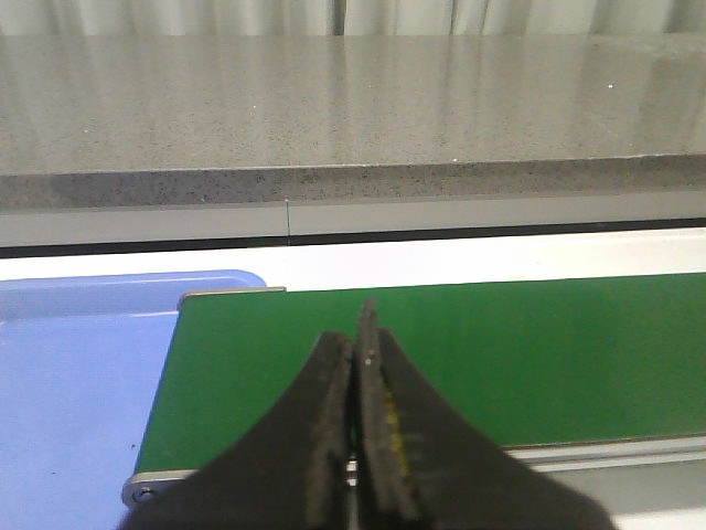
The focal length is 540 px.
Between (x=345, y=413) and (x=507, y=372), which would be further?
(x=507, y=372)

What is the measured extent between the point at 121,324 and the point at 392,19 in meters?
0.858

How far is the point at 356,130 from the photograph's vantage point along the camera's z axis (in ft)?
2.081

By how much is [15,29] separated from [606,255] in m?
1.089

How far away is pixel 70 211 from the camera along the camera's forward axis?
1.795ft

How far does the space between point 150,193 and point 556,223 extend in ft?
1.439

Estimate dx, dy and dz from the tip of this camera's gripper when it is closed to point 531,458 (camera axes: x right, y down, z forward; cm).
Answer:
(9.6, 8.3, 17.8)

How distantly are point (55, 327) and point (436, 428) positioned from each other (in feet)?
1.570

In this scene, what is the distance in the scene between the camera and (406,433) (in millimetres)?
73

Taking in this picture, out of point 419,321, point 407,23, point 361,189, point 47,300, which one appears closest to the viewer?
point 419,321

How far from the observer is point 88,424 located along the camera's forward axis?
38.4cm

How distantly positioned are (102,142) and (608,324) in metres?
0.516

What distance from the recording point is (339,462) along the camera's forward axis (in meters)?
0.069

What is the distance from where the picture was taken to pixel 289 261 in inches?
22.54

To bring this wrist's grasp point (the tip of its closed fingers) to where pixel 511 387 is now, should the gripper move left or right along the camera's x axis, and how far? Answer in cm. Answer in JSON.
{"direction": "right", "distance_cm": 9.6}

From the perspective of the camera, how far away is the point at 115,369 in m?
0.429

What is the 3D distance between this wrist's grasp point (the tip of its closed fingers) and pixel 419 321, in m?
0.271

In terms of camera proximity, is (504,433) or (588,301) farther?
(588,301)

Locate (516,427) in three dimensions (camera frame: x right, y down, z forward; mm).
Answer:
(91, 103, 307)

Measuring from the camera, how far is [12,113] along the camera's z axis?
657 millimetres

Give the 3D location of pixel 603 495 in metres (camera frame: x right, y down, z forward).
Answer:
(0.161, 0.162, 0.354)

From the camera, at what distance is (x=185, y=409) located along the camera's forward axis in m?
0.310

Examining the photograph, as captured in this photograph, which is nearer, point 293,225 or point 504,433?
point 504,433

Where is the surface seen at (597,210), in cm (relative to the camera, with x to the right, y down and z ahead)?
(27.1, -3.6, 61.0)

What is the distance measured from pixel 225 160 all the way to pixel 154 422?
31.0cm

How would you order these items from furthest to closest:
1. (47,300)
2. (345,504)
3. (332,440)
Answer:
(47,300)
(345,504)
(332,440)

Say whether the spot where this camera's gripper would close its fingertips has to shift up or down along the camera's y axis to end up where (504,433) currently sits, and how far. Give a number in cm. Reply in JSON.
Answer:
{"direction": "down", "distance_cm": 7.2}
